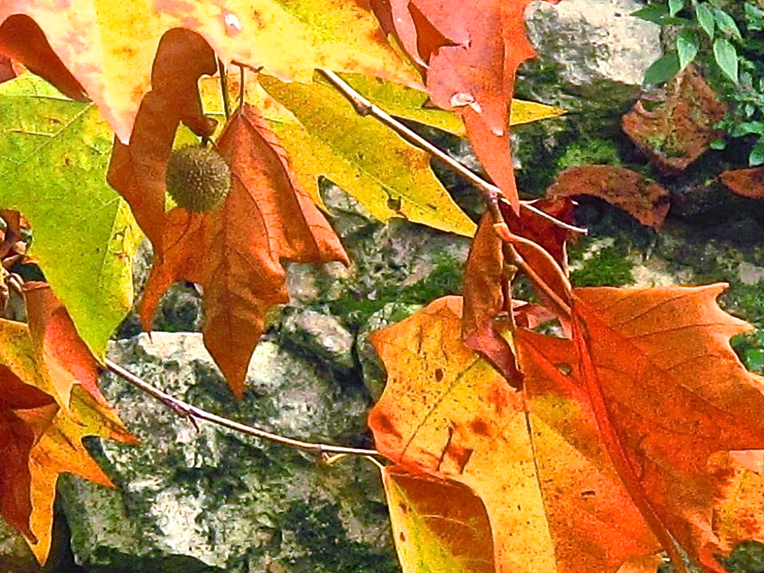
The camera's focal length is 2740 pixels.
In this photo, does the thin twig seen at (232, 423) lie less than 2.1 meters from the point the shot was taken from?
yes

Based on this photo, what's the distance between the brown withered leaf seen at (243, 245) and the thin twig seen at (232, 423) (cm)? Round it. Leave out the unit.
29

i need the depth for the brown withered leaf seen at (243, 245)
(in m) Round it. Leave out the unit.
1.07

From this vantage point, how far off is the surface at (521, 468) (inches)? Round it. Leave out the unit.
47

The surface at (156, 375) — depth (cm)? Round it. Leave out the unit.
178

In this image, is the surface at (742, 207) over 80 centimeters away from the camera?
yes

